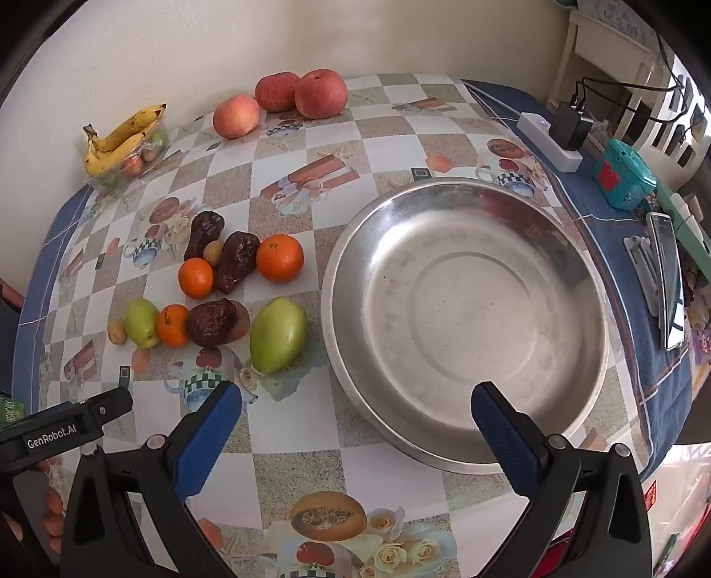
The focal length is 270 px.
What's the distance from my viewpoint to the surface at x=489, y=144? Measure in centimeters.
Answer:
Somewhere near 26.6 centimeters.
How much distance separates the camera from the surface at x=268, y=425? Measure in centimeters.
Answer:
It's roughly 17.9 centimeters from the lens.
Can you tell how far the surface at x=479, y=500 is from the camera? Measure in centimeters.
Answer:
Its depth is about 14.0 centimeters.
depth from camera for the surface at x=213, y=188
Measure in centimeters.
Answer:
Estimated at 27.5 centimeters.
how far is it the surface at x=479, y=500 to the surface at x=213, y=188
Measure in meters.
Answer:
Roughly 0.401 meters.
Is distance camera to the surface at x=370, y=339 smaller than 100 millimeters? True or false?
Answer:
false
